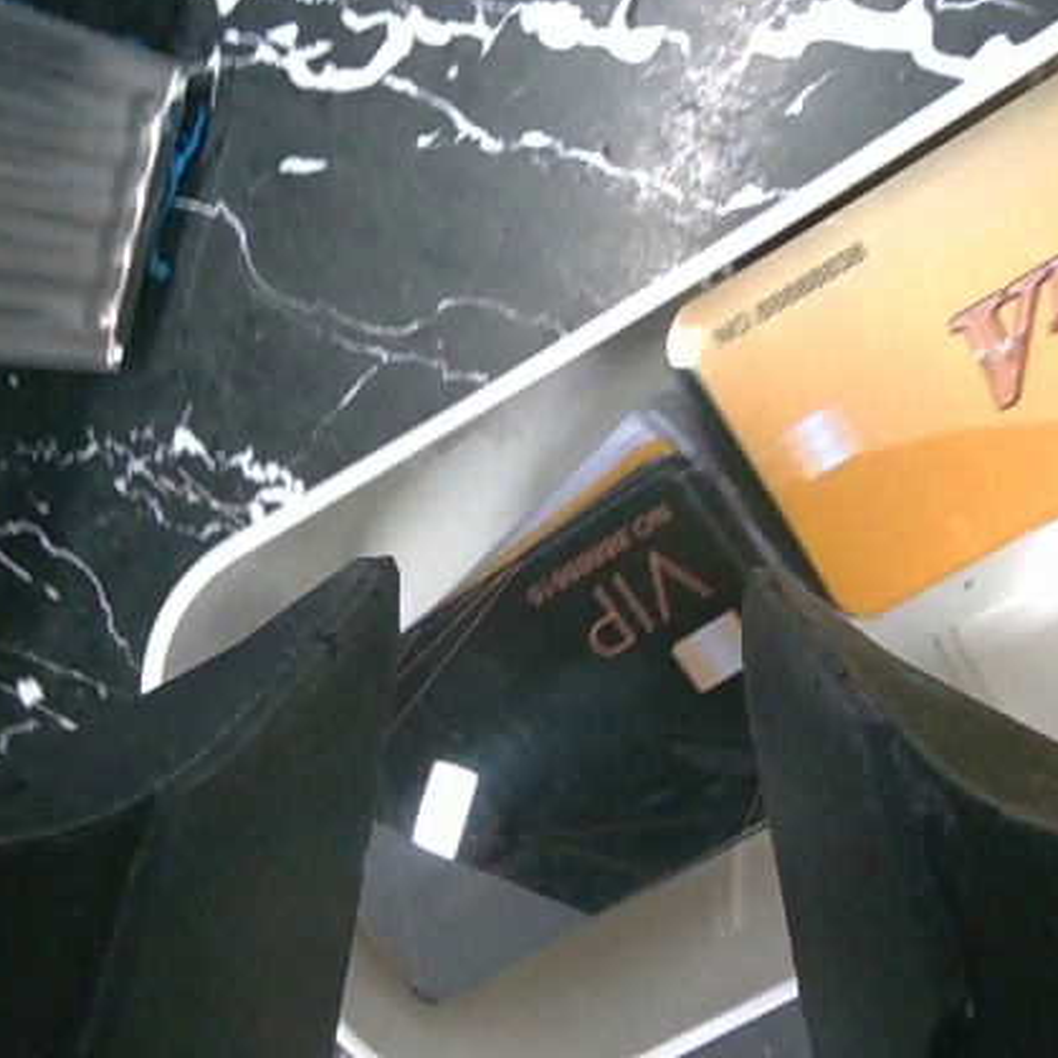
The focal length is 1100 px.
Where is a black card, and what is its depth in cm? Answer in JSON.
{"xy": [550, 702], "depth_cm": 16.7}
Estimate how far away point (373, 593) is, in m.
0.132
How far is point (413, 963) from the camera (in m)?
0.178
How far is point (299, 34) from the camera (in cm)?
22.9
